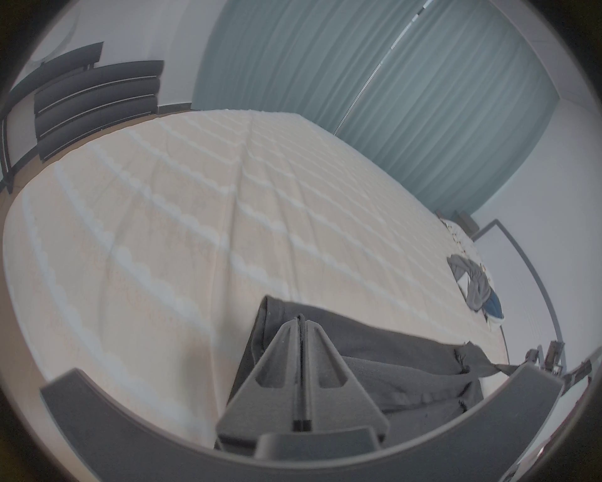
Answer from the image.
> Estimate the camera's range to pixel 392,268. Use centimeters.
That's 29.7 cm.
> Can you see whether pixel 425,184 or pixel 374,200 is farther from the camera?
Pixel 425,184 is the more distant one.
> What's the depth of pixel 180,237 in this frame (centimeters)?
Looks like 14.8 cm.
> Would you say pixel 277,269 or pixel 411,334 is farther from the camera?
Looks like pixel 411,334.
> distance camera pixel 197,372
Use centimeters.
About 9.0 cm from the camera.
